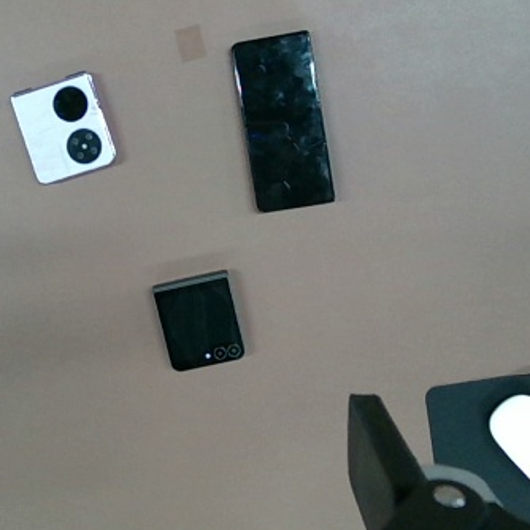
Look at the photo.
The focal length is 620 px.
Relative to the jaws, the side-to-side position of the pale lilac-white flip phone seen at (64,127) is 12.1 centimeters left.
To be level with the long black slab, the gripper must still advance 40.6 centimeters.
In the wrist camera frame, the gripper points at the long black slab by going up.
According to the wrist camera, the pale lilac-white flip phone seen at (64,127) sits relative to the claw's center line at 7.2 centimeters up.
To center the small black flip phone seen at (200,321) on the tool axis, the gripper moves 0.3 centimeters right and 10.7 centimeters down.
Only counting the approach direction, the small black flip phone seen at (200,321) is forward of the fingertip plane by 39.9 centimeters.
